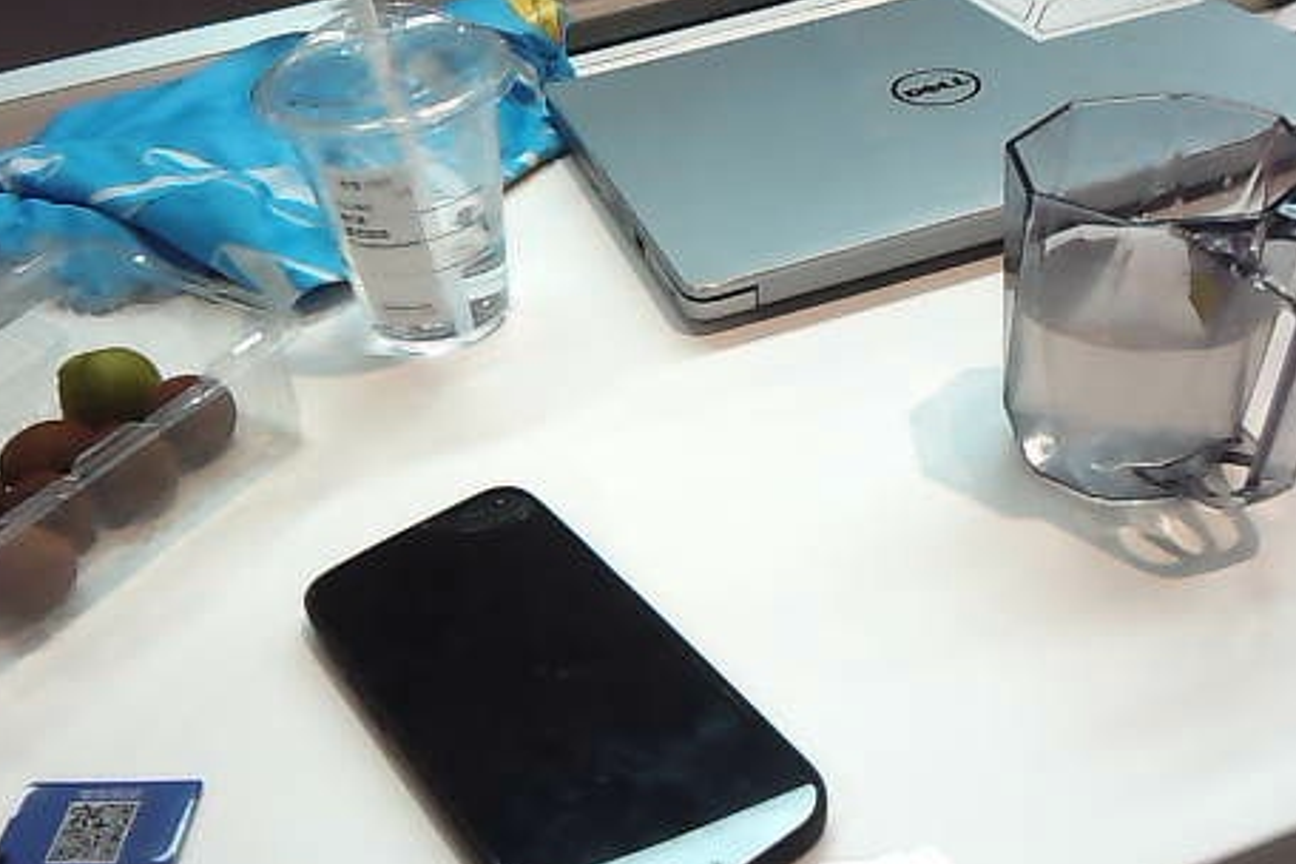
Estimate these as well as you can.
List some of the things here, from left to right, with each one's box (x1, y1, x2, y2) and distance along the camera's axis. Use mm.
brown round fruit: [6, 472, 97, 551], 391 mm
brown round fruit: [91, 435, 182, 526], 411 mm
brown round fruit: [148, 375, 239, 469], 426 mm
clear plastic cup: [256, 3, 517, 355], 448 mm

